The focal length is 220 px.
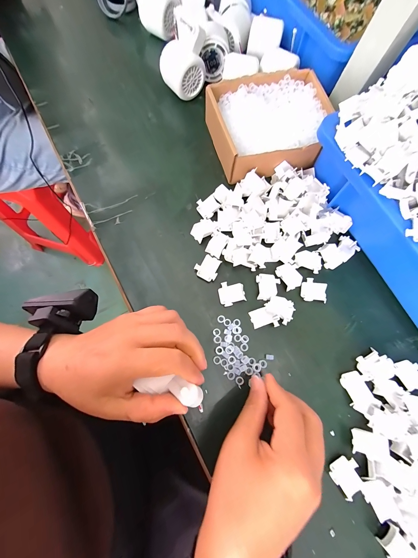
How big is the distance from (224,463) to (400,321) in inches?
10.82

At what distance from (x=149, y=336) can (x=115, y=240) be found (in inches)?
6.31

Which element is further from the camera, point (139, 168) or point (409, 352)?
point (139, 168)

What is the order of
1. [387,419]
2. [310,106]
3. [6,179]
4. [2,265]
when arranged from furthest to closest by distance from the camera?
[2,265] → [6,179] → [310,106] → [387,419]

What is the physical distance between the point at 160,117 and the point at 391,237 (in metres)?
0.389

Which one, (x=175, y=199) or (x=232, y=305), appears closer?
(x=232, y=305)

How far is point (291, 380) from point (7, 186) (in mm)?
775

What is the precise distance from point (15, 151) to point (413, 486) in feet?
2.855

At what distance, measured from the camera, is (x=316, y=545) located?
8.36 inches

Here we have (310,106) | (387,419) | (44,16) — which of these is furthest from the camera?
(44,16)

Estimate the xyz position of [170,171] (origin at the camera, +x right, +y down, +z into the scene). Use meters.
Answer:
(-0.058, -0.159, 0.326)

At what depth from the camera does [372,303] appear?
290 mm

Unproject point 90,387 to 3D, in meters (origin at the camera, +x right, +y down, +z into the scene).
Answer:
(-0.092, 0.084, 0.170)

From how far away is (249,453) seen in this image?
171 mm

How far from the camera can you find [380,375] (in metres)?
0.254

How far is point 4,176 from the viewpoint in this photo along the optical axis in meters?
0.529

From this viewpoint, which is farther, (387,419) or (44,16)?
(44,16)

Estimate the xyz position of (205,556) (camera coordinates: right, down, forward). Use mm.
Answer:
(-3, 192, 152)

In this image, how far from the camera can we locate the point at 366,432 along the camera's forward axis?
0.771 ft

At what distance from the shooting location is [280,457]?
16.0 centimetres

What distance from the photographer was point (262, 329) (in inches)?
10.49

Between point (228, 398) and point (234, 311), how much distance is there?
9.8 centimetres

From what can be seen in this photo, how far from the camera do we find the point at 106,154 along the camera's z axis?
0.328 metres
